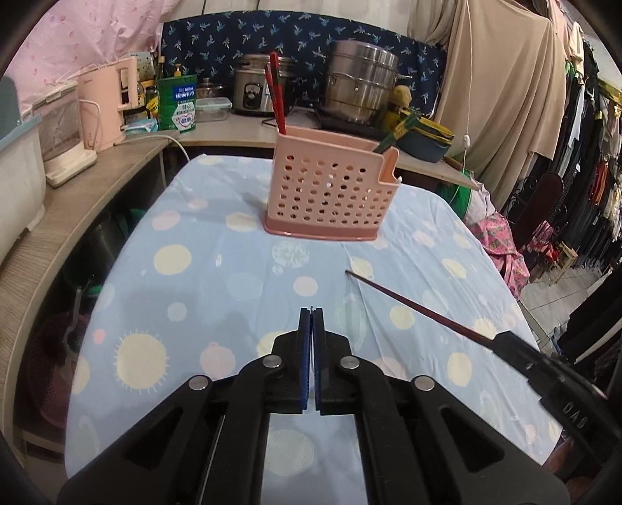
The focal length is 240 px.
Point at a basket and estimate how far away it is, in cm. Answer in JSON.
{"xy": [331, 188], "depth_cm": 30.5}
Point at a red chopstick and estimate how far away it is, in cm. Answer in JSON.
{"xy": [279, 113], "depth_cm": 23.9}
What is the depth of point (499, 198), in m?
1.031
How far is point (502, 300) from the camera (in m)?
0.336
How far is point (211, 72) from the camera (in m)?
0.856
